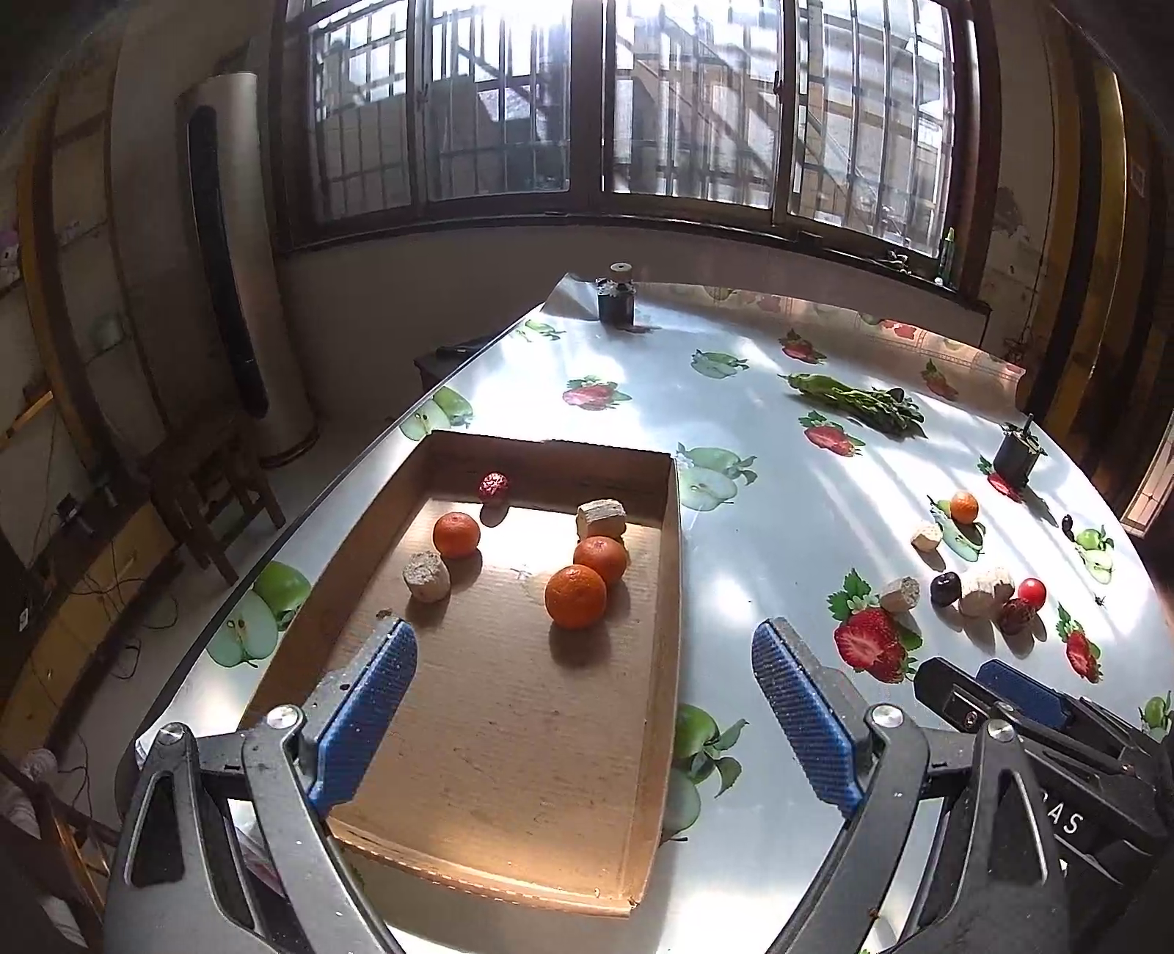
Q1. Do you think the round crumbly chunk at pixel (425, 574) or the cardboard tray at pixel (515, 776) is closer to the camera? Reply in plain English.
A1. That would be the cardboard tray.

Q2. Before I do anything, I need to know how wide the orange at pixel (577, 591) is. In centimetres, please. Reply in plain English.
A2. Maybe 3 cm.

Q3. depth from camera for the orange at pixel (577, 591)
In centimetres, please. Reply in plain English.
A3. 24 cm from the camera.

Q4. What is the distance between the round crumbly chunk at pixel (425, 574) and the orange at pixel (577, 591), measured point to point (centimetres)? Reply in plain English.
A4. Around 9 cm.

